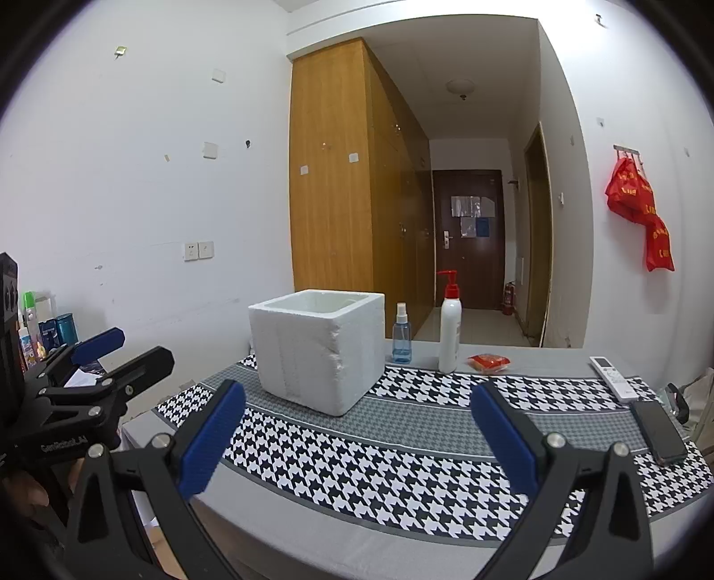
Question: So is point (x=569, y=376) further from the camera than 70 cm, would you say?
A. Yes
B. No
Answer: B. No

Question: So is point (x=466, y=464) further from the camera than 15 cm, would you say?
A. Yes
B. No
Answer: A. Yes

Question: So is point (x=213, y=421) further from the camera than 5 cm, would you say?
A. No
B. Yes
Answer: B. Yes

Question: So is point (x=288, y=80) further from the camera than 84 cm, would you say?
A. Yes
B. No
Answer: A. Yes

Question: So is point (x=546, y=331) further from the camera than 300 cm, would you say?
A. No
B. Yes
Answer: A. No

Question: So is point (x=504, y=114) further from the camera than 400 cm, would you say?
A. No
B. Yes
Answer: A. No

